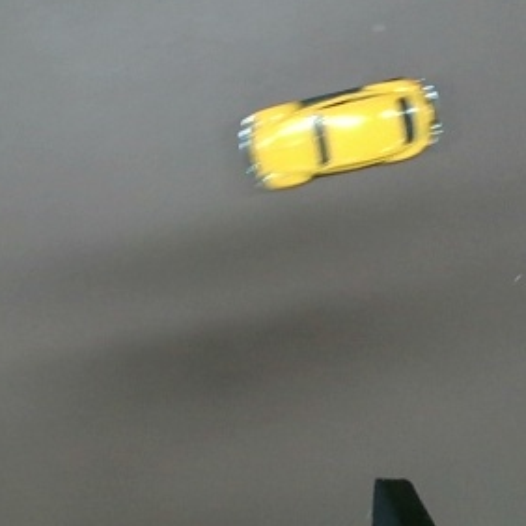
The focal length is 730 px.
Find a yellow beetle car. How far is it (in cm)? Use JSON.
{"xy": [297, 142], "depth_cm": 40.4}
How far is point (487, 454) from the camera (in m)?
0.453
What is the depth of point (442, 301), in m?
0.439
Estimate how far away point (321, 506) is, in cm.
45.9
